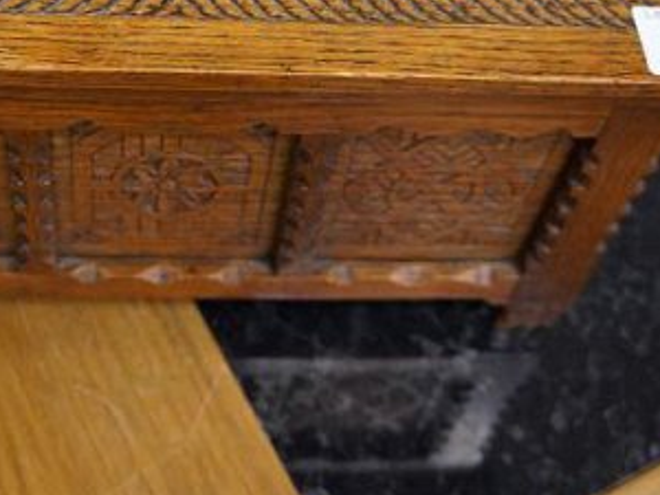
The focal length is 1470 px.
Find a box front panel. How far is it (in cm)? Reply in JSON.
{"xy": [159, 188], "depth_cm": 43.0}
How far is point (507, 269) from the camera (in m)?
0.460
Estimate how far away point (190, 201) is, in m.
0.435
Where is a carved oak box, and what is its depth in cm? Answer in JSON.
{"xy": [161, 14], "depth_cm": 38.0}
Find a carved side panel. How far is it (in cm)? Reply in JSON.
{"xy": [432, 194], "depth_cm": 43.1}
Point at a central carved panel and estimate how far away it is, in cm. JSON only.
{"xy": [168, 192], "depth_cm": 43.1}
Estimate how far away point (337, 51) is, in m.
0.373
